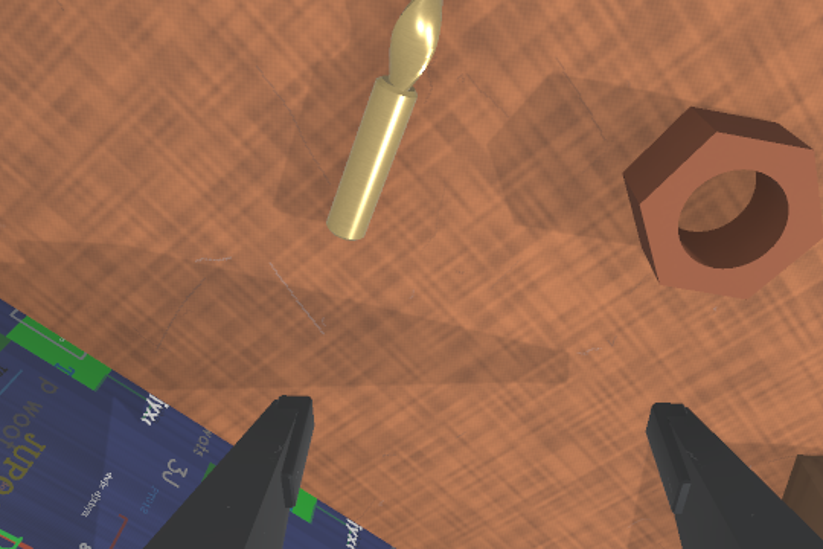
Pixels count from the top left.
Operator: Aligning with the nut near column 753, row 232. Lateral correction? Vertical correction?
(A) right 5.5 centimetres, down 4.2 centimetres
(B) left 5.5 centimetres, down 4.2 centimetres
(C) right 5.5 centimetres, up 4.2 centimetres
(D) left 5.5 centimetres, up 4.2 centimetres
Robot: (C) right 5.5 centimetres, up 4.2 centimetres
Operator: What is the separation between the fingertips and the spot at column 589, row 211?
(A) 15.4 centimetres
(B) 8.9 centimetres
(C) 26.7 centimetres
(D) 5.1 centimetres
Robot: (D) 5.1 centimetres
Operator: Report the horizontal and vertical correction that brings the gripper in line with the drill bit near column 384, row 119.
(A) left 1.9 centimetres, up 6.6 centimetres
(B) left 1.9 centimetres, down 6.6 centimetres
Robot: (A) left 1.9 centimetres, up 6.6 centimetres
